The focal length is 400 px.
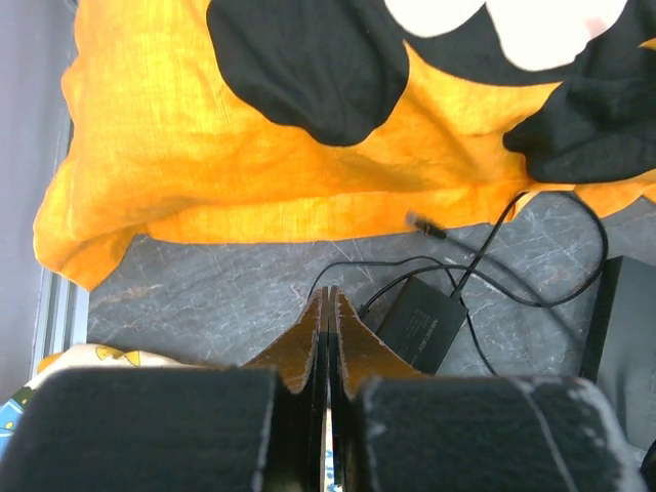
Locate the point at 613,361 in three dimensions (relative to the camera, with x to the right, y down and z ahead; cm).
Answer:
(24.6, 10.0, 34.8)

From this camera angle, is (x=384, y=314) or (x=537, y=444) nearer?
(x=537, y=444)

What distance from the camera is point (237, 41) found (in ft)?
0.892

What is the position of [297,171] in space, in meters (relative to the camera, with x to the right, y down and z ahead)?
(-0.031, -0.066, 0.347)

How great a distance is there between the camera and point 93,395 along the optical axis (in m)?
0.032

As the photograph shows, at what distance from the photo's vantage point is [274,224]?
396 mm

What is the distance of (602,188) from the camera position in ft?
1.300

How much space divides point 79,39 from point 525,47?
351 millimetres

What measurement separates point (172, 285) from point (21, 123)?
22.4 cm

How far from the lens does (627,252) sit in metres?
0.399

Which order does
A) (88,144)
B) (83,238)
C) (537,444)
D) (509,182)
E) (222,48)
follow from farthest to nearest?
(509,182) → (83,238) → (88,144) → (222,48) → (537,444)

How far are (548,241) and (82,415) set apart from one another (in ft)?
1.442

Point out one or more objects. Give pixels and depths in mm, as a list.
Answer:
- adapter brick [419,326]: 344 mm

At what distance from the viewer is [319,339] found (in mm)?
97

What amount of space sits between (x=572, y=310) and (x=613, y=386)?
2.91 inches

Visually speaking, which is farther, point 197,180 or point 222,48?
point 197,180

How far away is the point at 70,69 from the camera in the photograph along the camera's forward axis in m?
0.337

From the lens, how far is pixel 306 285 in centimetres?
38.8
